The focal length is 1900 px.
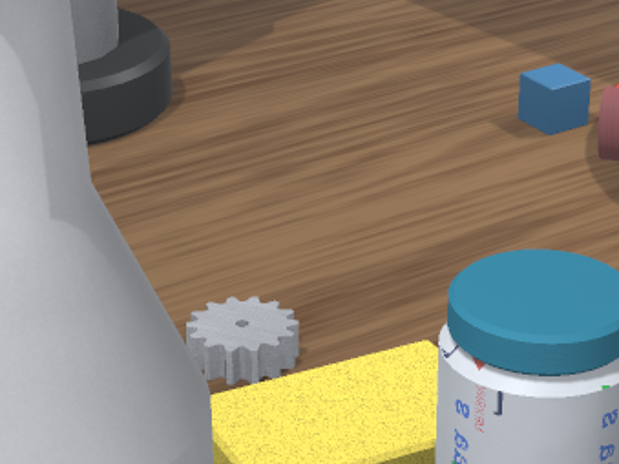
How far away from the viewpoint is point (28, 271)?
0.372m

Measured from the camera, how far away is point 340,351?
79.3cm

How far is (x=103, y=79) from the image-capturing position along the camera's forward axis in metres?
0.969

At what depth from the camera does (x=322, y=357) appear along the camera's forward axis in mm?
789

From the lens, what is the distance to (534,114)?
3.261 ft

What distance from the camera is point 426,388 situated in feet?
2.328

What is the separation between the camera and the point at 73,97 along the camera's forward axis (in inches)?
14.63
